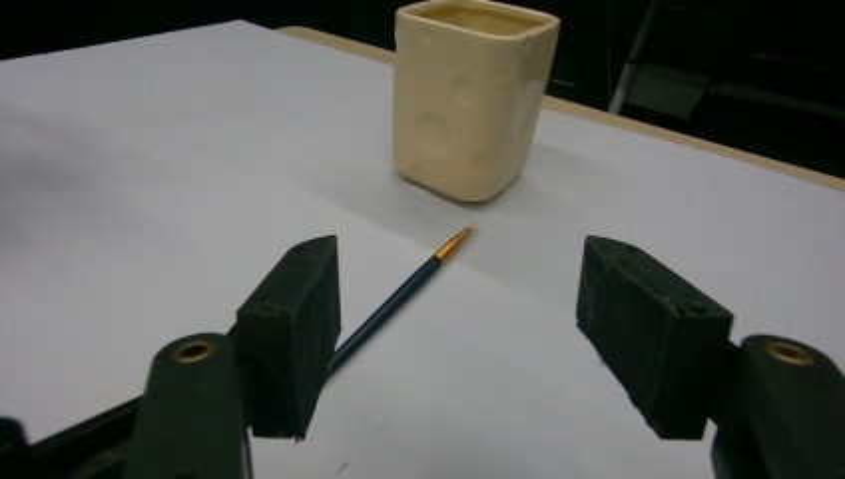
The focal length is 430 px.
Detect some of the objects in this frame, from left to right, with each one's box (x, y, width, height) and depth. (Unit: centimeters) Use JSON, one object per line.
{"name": "dark blue pen", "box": [329, 226, 145, 151], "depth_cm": 24.3}
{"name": "beige cup", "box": [393, 0, 167, 202], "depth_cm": 23.5}

